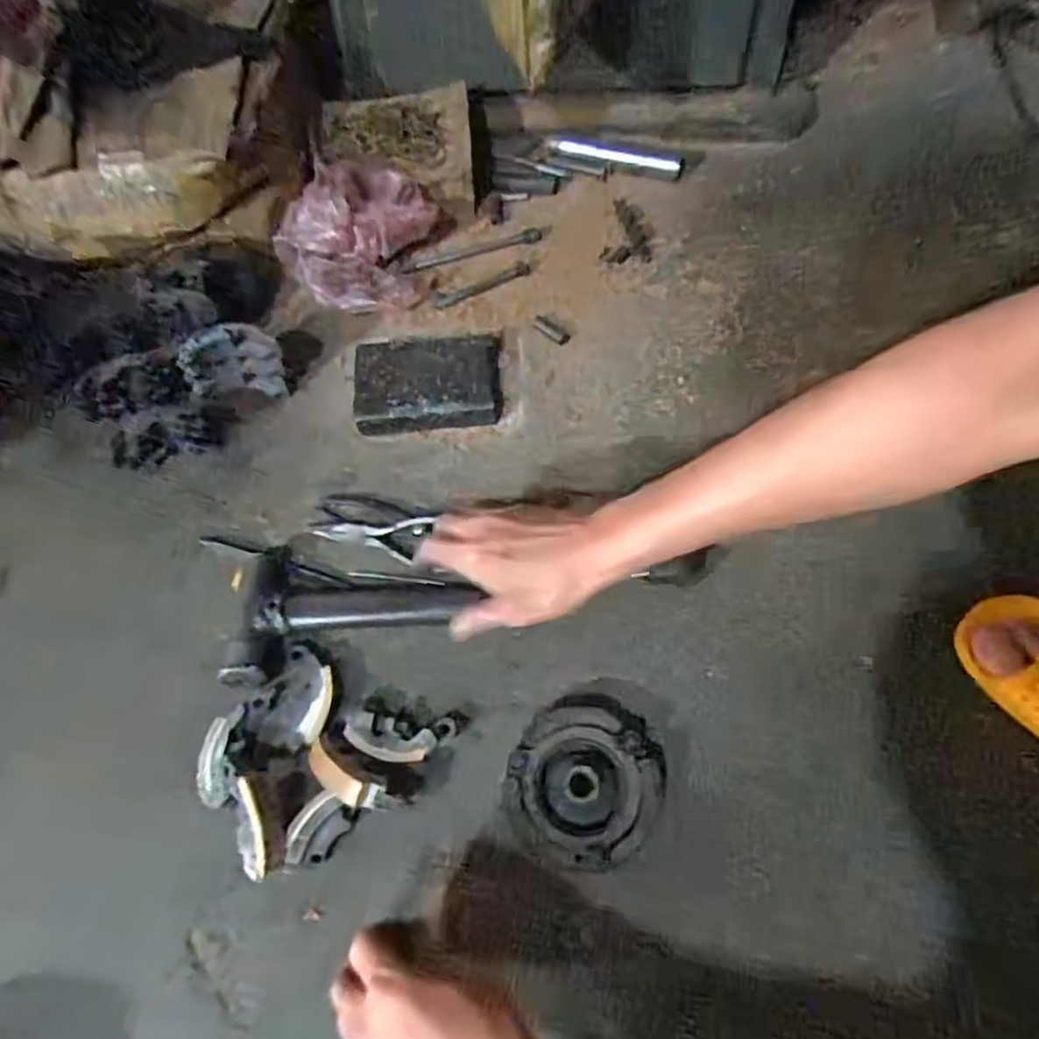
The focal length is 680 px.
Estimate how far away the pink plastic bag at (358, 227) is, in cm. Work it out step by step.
Edges: (277, 231), (437, 231)
Real span across the line of sight: about 16.3 cm
Span in the image = 437 - 277 = 160 px
Depth = focal length * real span / span in the image = 680 * 16.3 / 160 = 69.3 cm
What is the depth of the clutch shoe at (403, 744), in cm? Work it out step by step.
Edges: (343, 725), (460, 732)
Real span across the line of sight: about 8.1 cm
Span in the image = sqrt((460 - 343)^2 + (732 - 725)^2) = 117 px
Depth = focal length * real span / span in the image = 680 * 8.1 / 117 = 47.1 cm
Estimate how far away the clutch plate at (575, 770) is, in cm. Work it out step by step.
Edges: (584, 691), (585, 871)
Real span across the line of sight: about 12.0 cm
Span in the image = sqrt((585 - 584)^2 + (871 - 691)^2) = 180 px
Depth = focal length * real span / span in the image = 680 * 12.0 / 180 = 45.3 cm
